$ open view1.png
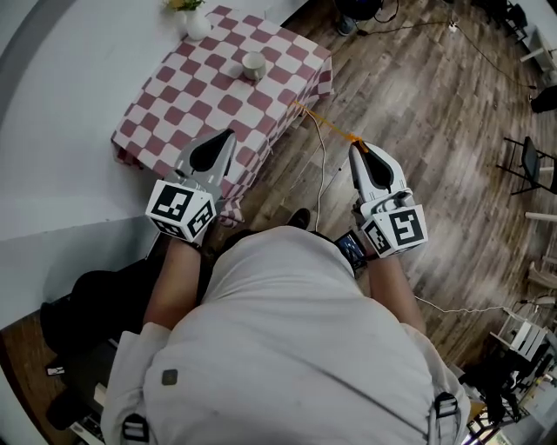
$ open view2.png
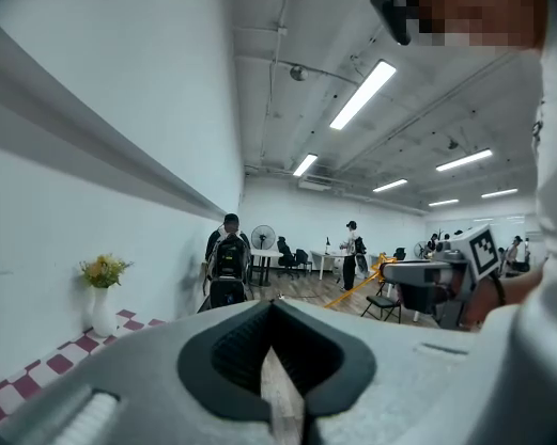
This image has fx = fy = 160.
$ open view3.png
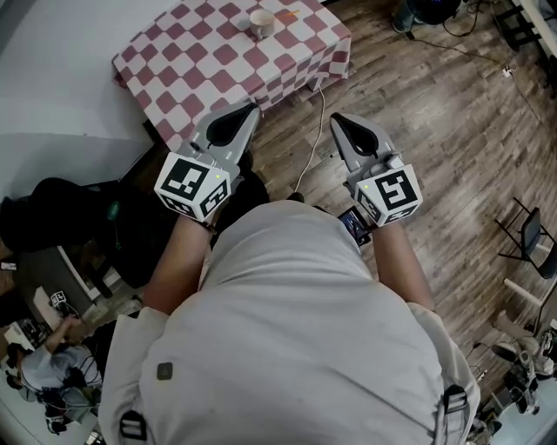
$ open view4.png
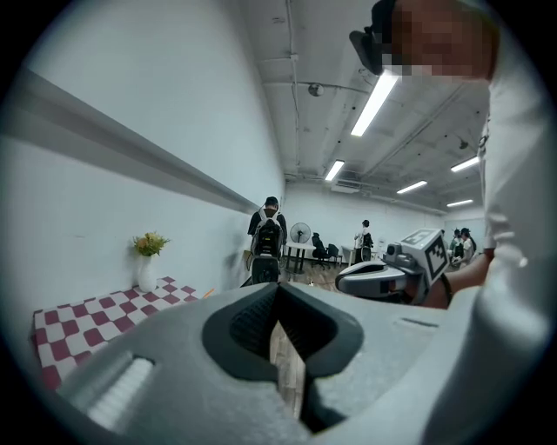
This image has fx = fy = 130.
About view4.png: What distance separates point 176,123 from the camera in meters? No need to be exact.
0.5
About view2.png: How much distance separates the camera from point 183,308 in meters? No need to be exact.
1.4
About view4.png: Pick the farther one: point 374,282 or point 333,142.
point 333,142
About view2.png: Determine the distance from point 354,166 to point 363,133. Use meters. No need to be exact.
1.5
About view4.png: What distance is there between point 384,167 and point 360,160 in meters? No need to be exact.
0.9
